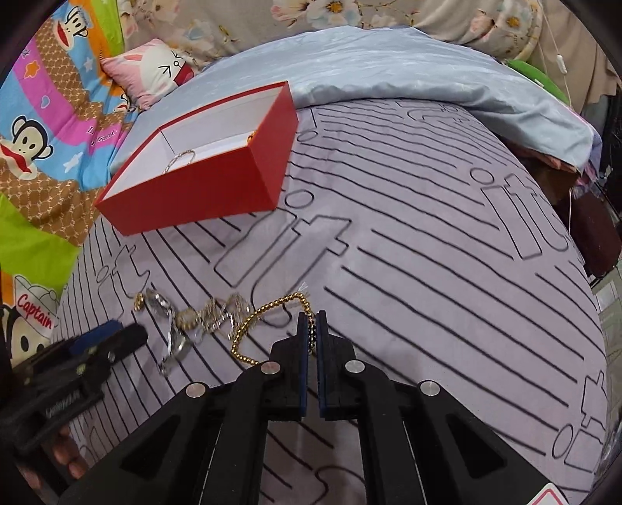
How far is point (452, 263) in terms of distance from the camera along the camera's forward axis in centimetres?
14.4

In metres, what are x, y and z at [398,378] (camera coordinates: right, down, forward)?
(0.048, 0.065, 0.117)

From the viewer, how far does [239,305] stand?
0.163 metres

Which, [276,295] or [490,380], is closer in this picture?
[490,380]

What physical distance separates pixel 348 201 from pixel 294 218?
0.047 m

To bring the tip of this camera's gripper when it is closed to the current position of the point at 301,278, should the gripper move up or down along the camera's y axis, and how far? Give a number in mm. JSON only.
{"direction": "up", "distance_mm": 25}

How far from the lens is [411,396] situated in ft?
0.219

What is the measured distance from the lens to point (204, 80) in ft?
1.893

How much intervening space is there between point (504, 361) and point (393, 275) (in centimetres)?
9.5

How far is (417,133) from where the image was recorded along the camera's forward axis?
0.754 feet

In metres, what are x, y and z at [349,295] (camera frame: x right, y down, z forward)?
(0.023, 0.021, 0.150)

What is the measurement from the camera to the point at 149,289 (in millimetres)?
188

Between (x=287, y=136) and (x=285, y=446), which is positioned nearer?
(x=285, y=446)

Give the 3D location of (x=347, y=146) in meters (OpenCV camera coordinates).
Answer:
(0.038, -0.122, 0.235)

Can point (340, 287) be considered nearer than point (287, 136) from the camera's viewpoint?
Yes

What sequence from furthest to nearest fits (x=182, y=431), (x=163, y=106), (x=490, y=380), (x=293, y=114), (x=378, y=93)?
(x=163, y=106) > (x=378, y=93) > (x=293, y=114) > (x=490, y=380) > (x=182, y=431)

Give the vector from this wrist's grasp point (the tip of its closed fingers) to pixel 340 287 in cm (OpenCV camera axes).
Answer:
(1.7, -2.0, 2.5)

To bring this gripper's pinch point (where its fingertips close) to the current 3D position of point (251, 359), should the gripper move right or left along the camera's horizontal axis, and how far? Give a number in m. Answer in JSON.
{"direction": "left", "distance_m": 0.040}

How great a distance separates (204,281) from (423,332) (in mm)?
163

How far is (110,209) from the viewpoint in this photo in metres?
0.202

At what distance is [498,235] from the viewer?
0.471 feet

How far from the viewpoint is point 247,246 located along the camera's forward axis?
18.9 centimetres

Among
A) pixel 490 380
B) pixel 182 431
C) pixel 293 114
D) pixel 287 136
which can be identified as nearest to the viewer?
pixel 182 431

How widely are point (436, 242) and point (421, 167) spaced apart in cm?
8.8

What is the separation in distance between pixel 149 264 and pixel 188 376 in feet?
0.423

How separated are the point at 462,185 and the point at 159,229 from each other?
0.312 metres

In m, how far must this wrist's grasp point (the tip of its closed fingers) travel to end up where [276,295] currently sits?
0.043
